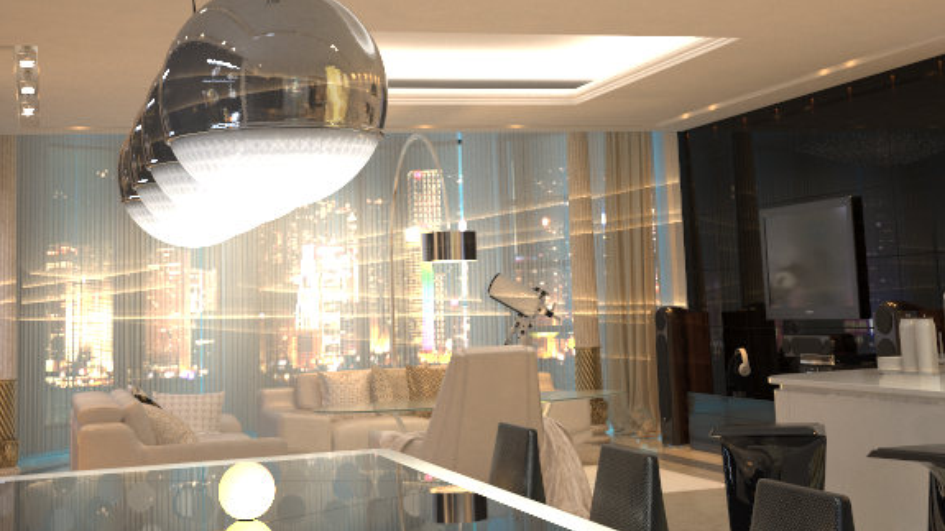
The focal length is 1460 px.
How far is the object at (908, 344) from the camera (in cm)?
546.1
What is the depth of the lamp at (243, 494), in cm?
330.5
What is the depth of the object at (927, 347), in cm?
536.1
